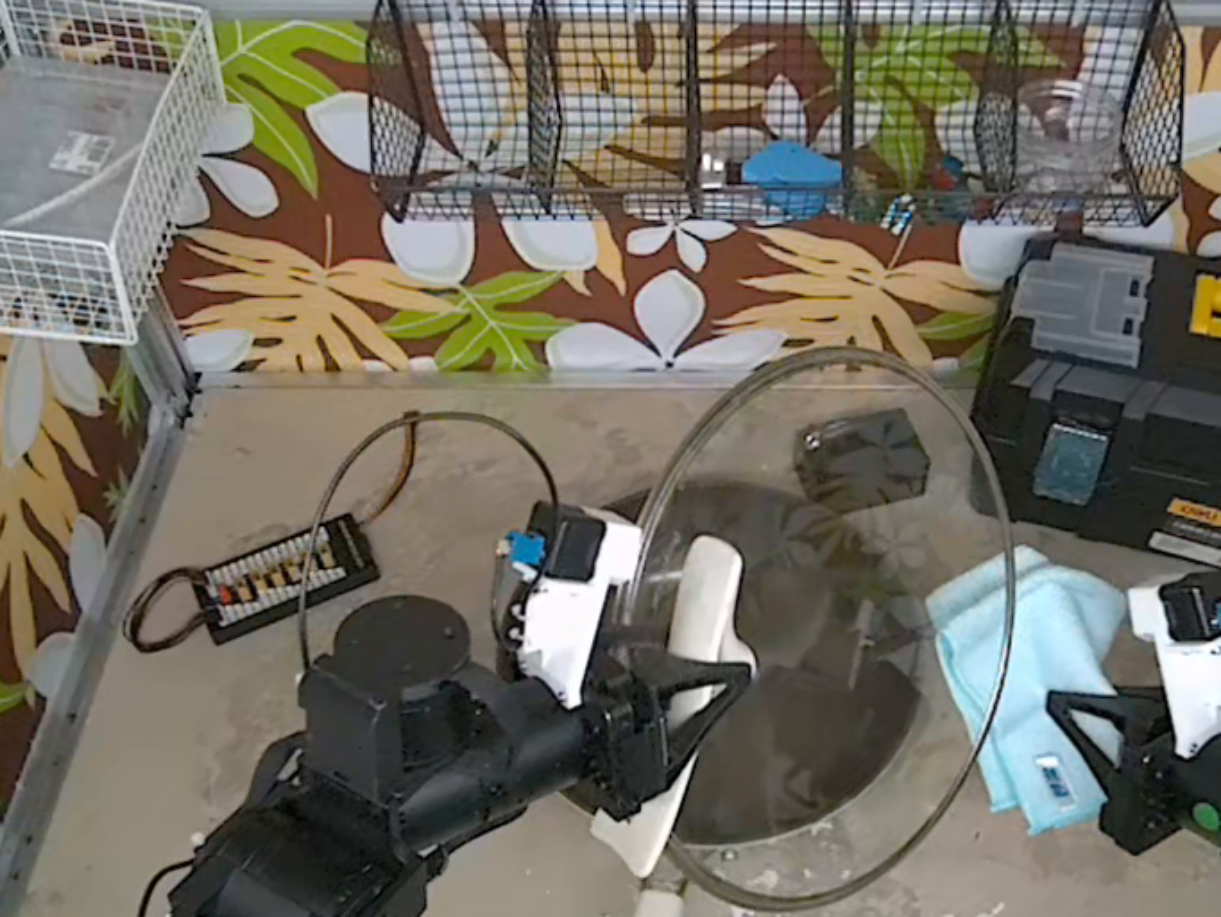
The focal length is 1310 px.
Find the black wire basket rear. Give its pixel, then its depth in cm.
(641, 72), 100.3 cm
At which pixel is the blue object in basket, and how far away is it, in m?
(795, 178), 0.964 m
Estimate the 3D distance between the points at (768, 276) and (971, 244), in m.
0.181
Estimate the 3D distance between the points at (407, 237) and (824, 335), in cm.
38.8
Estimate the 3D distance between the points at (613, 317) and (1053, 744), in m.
0.552
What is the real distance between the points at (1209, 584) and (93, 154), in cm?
75.3
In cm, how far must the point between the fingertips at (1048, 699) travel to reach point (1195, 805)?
12.0
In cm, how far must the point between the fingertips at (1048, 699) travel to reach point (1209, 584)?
13.6
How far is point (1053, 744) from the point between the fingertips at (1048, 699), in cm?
22.2
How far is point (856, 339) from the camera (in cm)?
124.6
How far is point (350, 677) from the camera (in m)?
0.535
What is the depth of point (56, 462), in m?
1.071
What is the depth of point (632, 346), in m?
1.247
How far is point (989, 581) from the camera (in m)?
0.796
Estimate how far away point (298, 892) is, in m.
0.533
